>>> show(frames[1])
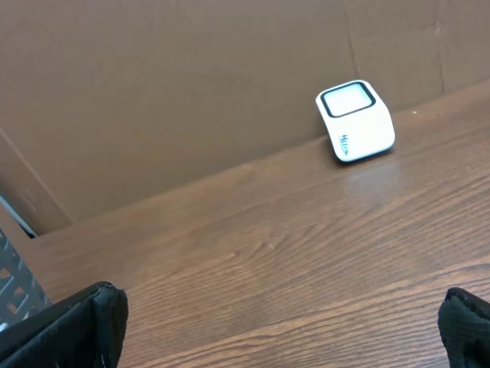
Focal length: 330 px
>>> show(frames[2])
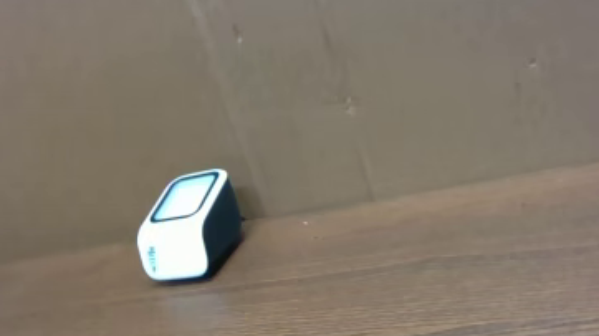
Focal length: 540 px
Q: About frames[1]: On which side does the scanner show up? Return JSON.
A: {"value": "right"}
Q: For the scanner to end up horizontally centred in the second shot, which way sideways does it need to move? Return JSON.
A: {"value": "right"}
